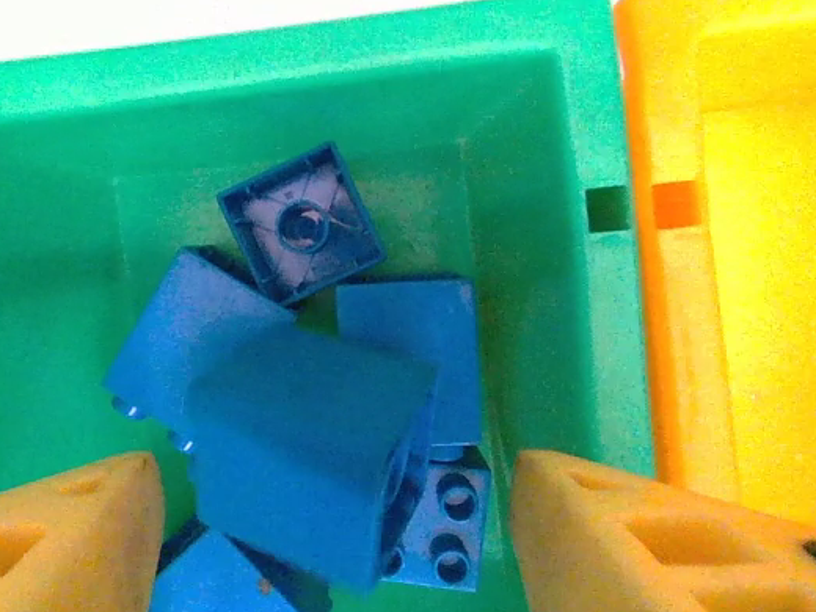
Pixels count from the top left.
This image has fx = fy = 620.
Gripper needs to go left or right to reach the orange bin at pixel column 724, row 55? Right.
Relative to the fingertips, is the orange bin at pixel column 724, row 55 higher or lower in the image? Higher.
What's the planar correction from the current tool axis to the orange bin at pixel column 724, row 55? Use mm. Right: 67 mm; up: 57 mm.
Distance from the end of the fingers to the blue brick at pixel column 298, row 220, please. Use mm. 74 mm.
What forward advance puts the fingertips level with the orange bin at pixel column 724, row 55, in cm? 4.1 cm.
